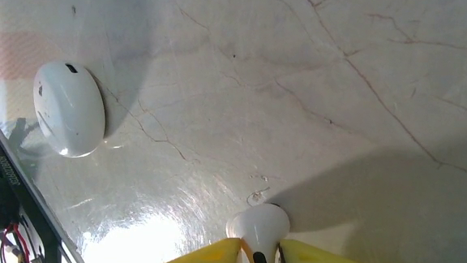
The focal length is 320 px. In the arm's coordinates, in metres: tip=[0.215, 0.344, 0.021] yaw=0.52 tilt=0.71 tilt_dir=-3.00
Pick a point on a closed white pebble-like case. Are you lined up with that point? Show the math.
Closed white pebble-like case: pixel (70, 109)
Going straight down, the gripper lands at: (260, 255)
Error right in the image: about -0.106 m
Error up in the image: about 0.036 m
Image right, in the arm's axes = (cos(yaw), sin(yaw)) = (cos(0.52), sin(0.52)) = (0.868, 0.497)
Image up, in the arm's axes = (-sin(yaw), cos(yaw)) = (-0.497, 0.868)
Move = error right * image right + error up * image up = -0.106 * (0.868, 0.497) + 0.036 * (-0.497, 0.868) = (-0.110, -0.021) m
New position = tip + move = (0.215, 0.344) + (-0.110, -0.021) = (0.105, 0.323) m
Distance to move = sqrt((-0.110)^2 + (-0.021)^2) = 0.112 m
Lined up (within 0.02 m)? 0.112 >= 0.02, so no
